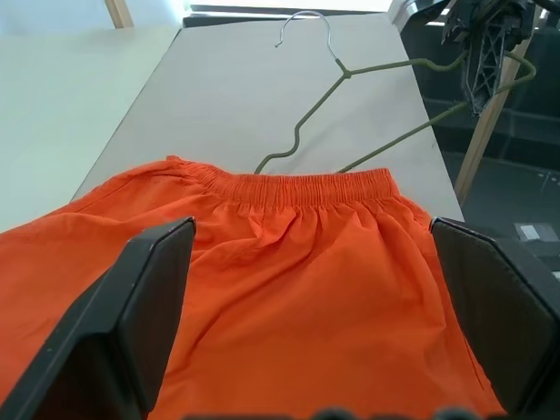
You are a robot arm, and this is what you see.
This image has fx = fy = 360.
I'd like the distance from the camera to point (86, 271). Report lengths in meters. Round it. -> The camera is 0.32 meters from point (86, 271).
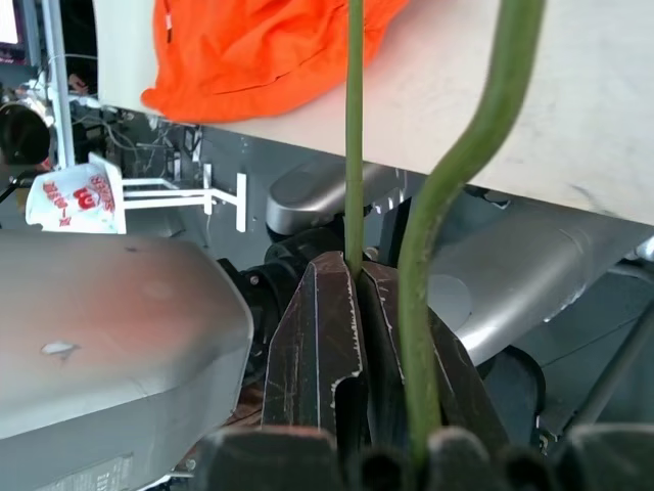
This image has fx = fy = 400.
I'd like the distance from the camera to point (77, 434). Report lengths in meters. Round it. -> The camera is 0.19 meters from point (77, 434).
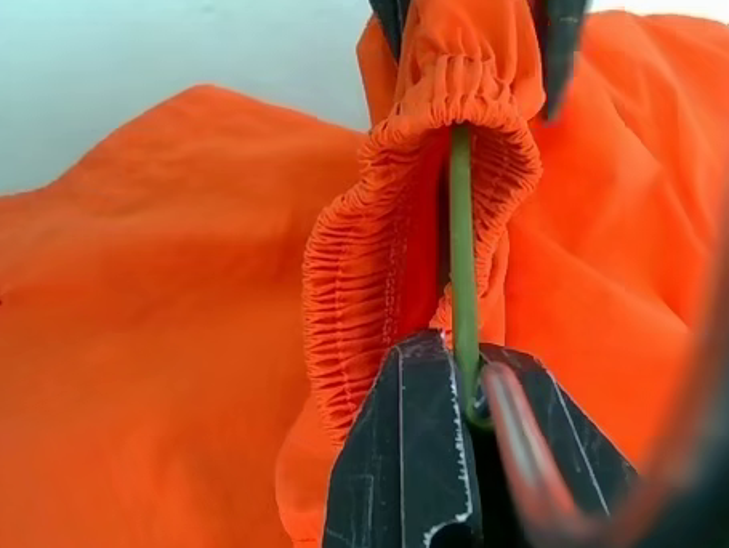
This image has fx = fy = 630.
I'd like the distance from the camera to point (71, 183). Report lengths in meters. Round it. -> The camera is 0.28 meters from point (71, 183).
